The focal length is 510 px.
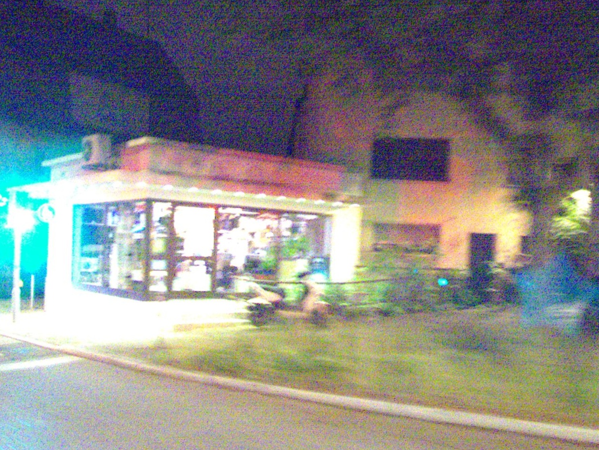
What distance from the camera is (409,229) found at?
15.6 m

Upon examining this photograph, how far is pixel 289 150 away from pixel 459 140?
2031cm

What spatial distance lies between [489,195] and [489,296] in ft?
11.8

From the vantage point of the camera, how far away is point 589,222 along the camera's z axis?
49.6 feet

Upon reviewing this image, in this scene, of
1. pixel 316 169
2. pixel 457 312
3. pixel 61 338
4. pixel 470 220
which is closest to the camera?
pixel 61 338

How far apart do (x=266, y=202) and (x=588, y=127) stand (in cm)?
1255

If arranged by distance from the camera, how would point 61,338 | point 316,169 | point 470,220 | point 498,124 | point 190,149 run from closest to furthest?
point 498,124 → point 61,338 → point 190,149 → point 316,169 → point 470,220

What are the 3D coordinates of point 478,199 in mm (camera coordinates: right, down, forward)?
(5386, -734, 15560)

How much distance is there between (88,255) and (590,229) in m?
14.4

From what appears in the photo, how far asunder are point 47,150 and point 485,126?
1892 centimetres

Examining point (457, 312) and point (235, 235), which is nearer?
point (457, 312)

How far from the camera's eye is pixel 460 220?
50.8 ft

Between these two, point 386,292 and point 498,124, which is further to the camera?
point 386,292

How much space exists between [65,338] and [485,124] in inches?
327

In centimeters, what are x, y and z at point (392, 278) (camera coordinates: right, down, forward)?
(239, 135, 1316)

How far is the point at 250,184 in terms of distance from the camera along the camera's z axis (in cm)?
1097

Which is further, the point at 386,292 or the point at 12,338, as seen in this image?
the point at 386,292

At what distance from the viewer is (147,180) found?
32.1 feet

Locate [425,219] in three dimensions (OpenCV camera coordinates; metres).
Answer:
(3.77, -0.16, 15.42)

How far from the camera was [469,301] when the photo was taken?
1292 centimetres

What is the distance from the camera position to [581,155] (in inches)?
254

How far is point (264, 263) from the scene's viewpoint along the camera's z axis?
12.7 m

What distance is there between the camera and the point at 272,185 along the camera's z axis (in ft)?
41.6
